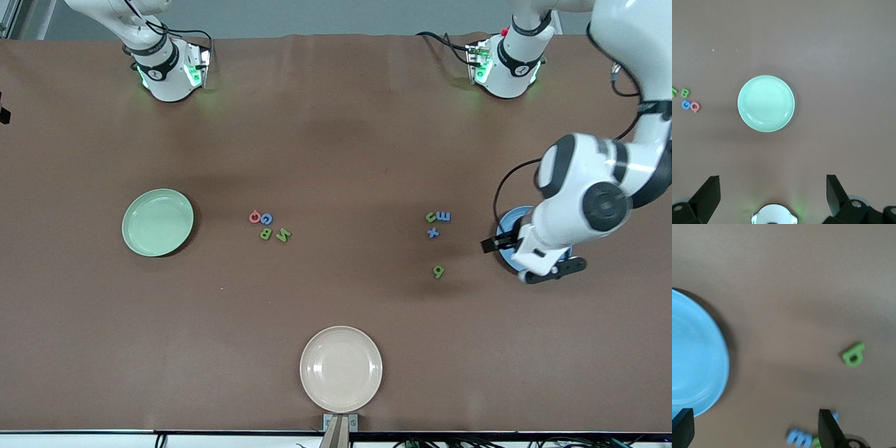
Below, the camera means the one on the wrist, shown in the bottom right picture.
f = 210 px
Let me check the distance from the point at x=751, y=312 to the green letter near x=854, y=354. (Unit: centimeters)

15.0

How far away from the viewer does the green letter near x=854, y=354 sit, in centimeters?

29.2

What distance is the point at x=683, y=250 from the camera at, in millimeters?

261

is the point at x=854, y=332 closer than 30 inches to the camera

yes

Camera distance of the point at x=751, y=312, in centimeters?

28.2

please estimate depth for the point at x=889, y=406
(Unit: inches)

12.7

